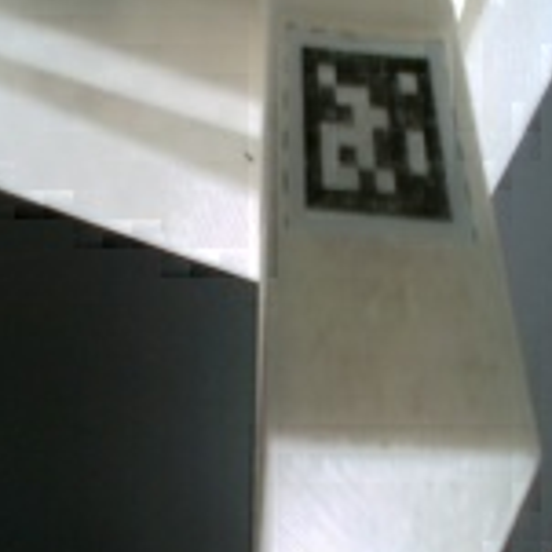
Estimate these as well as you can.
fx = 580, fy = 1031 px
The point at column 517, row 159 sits 17.8 cm from the camera.
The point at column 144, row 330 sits 21.9 cm from the camera.
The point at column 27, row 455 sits 26.3 cm from the camera.
